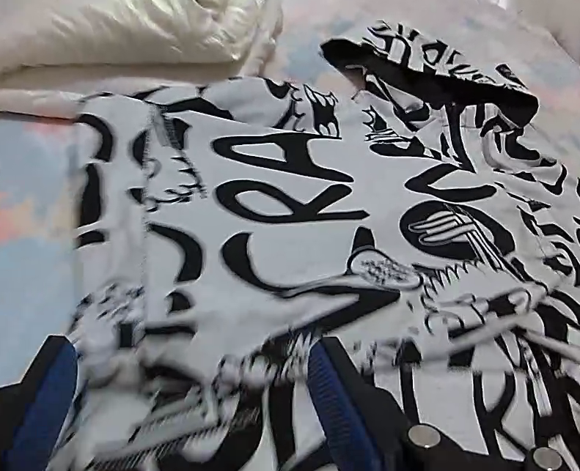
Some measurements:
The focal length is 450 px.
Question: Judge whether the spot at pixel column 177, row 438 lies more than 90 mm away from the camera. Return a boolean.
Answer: true

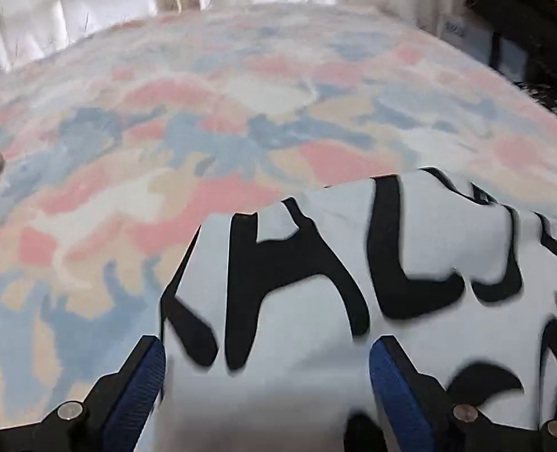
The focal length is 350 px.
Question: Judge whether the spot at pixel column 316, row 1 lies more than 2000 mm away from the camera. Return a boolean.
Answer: false

